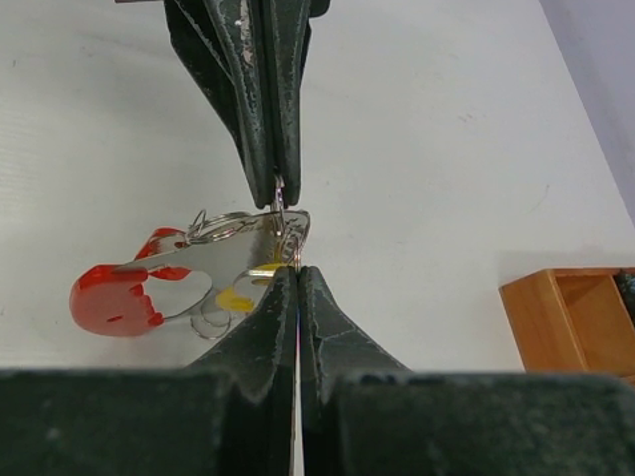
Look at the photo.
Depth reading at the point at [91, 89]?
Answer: about 30.8 cm
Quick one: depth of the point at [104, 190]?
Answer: about 28.8 cm
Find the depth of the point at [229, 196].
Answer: about 33.0 cm
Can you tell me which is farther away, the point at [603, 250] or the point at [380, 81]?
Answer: the point at [603, 250]
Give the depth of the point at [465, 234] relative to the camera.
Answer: about 43.8 cm
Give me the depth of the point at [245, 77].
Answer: about 13.8 cm
